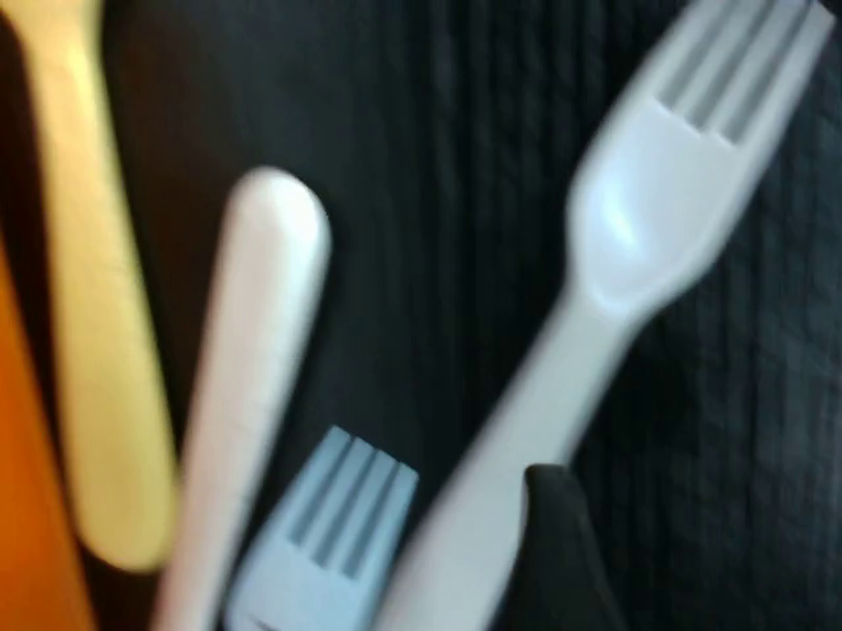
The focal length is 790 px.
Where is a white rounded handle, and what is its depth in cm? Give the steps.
Position in the image: (258, 342)
Edges: (191, 396), (283, 412)
Apparent size = √((283 - 191)² + (412 - 396)²) = 93 px
Real size ≈ 2.2 cm
Distance = focal length · real size / apparent size = 790 · 2.2 / 93 = 18.7 cm
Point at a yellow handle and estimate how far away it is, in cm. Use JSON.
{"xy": [92, 301], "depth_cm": 18.4}
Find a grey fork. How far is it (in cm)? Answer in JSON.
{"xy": [632, 222], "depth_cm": 16.1}
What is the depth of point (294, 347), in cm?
17.8
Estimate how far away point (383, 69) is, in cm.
16.6
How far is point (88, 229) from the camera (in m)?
0.182
